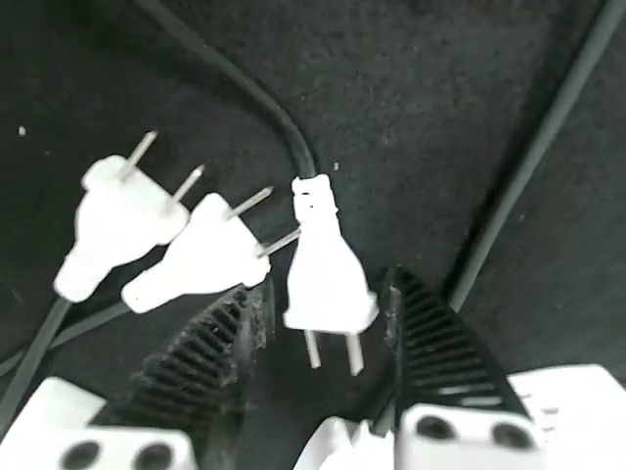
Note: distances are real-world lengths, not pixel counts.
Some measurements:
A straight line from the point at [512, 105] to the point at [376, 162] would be 34 millimeters long.
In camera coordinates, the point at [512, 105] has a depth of 106 millimeters.
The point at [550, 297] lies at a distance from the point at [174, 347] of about 105 millimeters.
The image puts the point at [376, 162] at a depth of 111 millimeters.
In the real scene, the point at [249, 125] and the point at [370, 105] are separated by 29 millimeters, point to point.
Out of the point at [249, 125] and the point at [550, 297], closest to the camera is the point at [249, 125].
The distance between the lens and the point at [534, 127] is 109 millimeters.
